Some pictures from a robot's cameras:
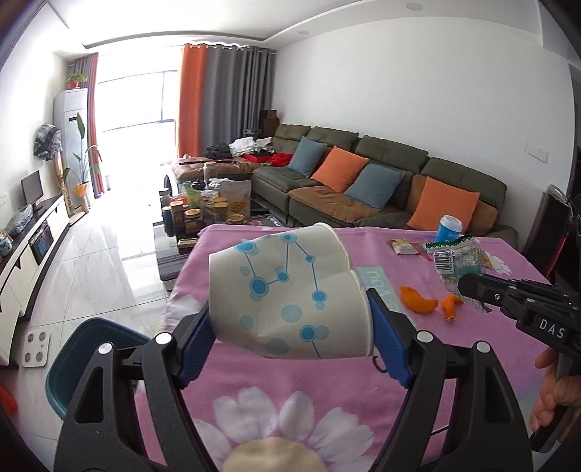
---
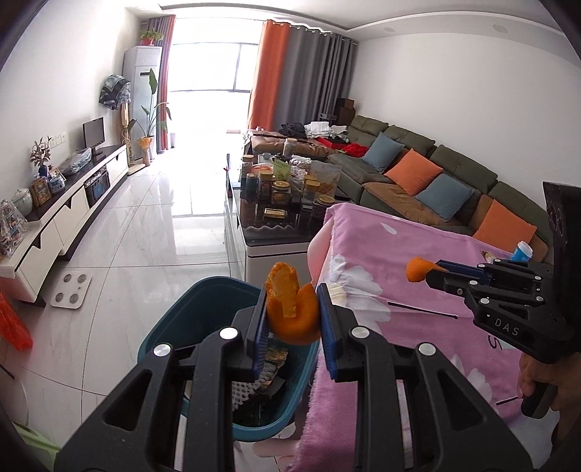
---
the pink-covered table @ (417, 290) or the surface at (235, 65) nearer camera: The pink-covered table @ (417, 290).
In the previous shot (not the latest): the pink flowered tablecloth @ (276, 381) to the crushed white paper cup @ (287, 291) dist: 0.148 m.
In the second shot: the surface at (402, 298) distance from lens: 0.270 m.
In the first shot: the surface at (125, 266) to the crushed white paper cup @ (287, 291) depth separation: 1.230 m.
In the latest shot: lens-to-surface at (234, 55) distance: 2.896 m.
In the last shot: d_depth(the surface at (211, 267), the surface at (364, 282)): 0.947 m.
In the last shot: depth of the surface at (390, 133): 2.235 m.
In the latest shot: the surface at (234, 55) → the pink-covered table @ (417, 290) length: 4.354 m.
